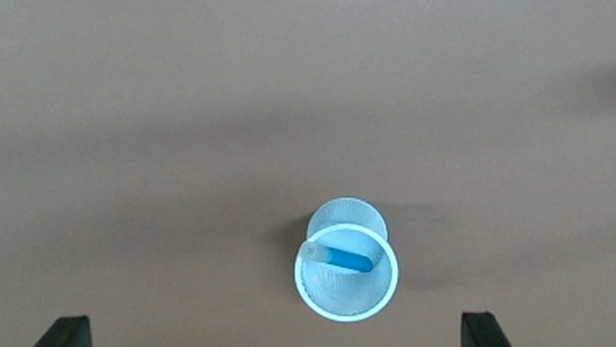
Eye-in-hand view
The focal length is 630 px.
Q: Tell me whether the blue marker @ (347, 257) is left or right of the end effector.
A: right
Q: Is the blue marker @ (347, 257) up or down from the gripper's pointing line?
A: down
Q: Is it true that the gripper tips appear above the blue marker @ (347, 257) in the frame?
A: no
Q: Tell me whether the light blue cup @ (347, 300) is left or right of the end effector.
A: right
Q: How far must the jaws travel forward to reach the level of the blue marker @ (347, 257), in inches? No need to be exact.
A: 17
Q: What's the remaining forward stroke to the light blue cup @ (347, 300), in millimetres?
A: 397
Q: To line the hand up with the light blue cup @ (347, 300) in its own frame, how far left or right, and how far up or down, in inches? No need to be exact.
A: right 2, down 7
